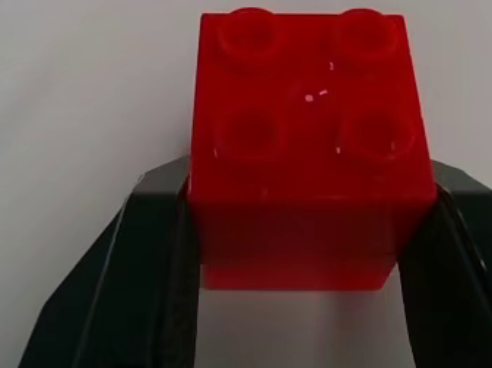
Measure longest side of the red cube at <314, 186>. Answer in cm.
4.3 centimetres
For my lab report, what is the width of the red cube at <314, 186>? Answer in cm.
3.1 centimetres
